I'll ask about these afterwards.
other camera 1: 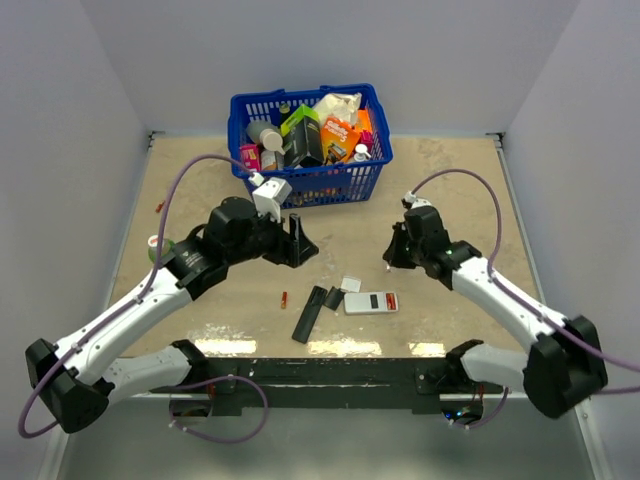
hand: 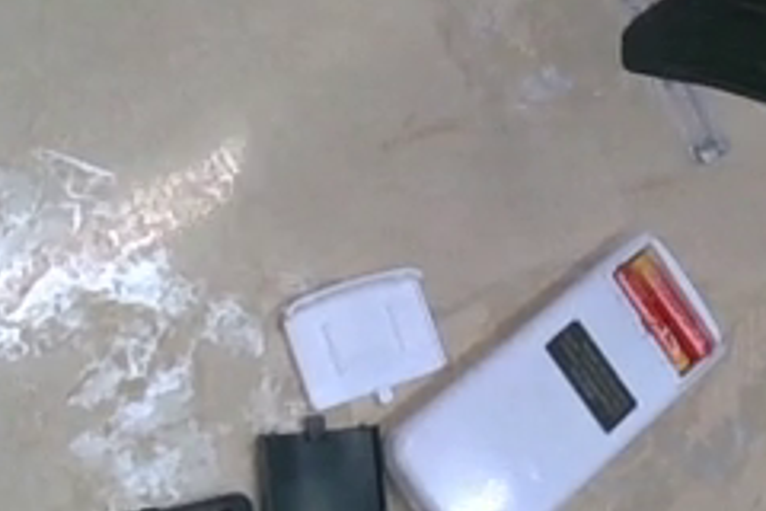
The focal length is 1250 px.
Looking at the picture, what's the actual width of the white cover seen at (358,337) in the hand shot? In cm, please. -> Approximately 4.8 centimeters
